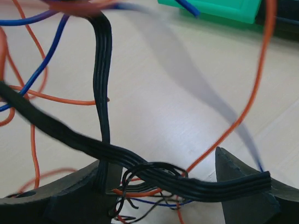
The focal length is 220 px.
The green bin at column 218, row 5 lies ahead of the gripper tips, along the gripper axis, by 16.3 centimeters.
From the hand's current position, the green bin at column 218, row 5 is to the right.
